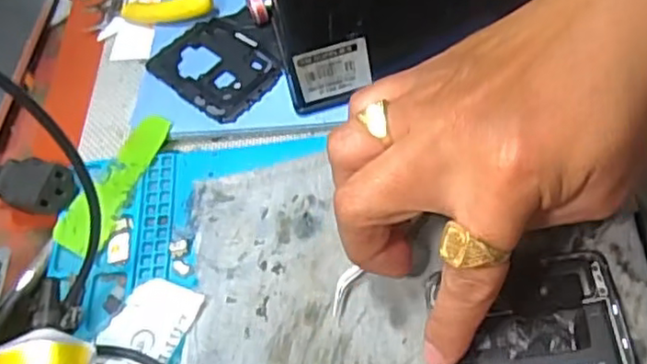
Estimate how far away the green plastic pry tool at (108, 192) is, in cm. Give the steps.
Edge pixels: (170, 124), (66, 249)
Physical size parallel to the image plane ~ 7.7 cm
Size in pixels = sqrt((170 - 66)**2 + (249 - 124)**2) = 163 px
Focal length ~ 650 px
Distance from the camera = focal length * physical size / size in pixels = 650 * 7.7 / 163 = 30.7 cm
